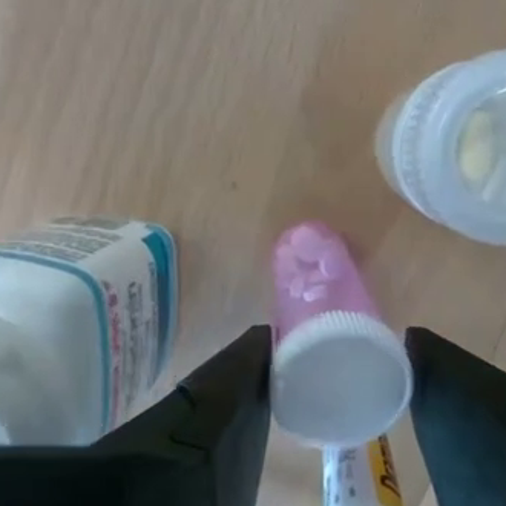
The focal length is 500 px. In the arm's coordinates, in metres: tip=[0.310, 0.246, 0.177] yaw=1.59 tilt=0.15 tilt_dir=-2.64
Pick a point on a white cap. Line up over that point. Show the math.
White cap: at (339, 374)
Spot straight below the gripper: (347, 351)
Offset right in the image ≈ -0.002 m
Offset up in the image ≈ 0.002 m
Image right, in the arm's axes = (cos(yaw), sin(yaw)) = (cos(1.59), sin(1.59)) = (-0.019, 1.000)
Image up, in the arm's axes = (-sin(yaw), cos(yaw)) = (-1.000, -0.019)
Move = offset right × image right + offset up × image up = -0.002 × (-0.019, 1.000) + 0.002 × (-1.000, -0.019) = (-0.002, -0.002) m
New position = tip + move = (0.310, 0.246) + (-0.002, -0.002) = (0.308, 0.244) m
Distance to move = √((-0.002)² + (-0.002)²) = 0.003 m
Already lined up (within 0.02 m)? 0.003 < 0.02, so yes
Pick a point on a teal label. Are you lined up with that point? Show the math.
Teal label: at (134, 315)
Spot straight below the gripper: (347, 351)
Offset right in the image ≈ -0.048 m
Offset up in the image ≈ 0.007 m
Image right, in the arm's axes = (cos(yaw), sin(yaw)) = (cos(1.59), sin(1.59)) = (-0.019, 1.000)
Image up, in the arm's axes = (-sin(yaw), cos(yaw)) = (-1.000, -0.019)
Move = offset right × image right + offset up × image up = -0.048 × (-0.019, 1.000) + 0.007 × (-1.000, -0.019) = (-0.006, -0.048) m
New position = tip + move = (0.310, 0.246) + (-0.006, -0.048) = (0.304, 0.198) m
Distance to move = √((-0.006)² + (-0.048)²) = 0.048 m
Lined up (within 0.02 m)? 0.048 ≥ 0.02, so no
